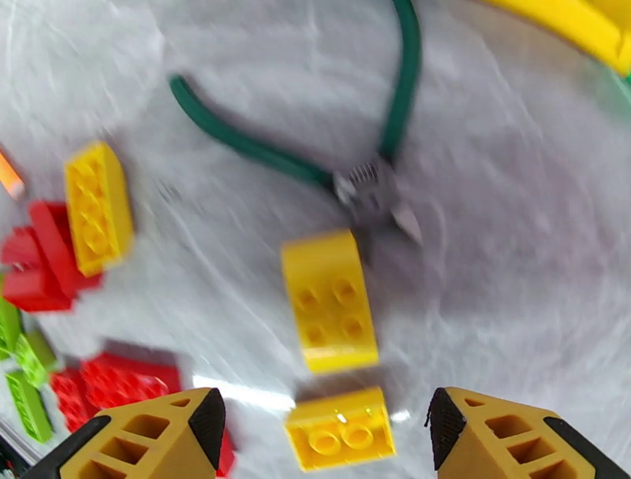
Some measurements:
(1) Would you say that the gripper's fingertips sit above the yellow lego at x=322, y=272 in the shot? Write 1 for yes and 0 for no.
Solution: 0
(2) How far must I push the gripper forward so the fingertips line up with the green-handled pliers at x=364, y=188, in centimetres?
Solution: about 8.0 centimetres
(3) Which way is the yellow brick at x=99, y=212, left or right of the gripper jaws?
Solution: left
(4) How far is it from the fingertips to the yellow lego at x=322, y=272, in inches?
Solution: about 2.3 inches
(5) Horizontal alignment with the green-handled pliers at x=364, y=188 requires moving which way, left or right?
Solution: right
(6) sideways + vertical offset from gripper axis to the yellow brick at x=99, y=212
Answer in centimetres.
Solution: 11.7 centimetres to the left, 3.4 centimetres up
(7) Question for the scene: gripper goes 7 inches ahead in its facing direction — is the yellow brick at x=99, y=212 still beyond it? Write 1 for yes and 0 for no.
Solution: 0
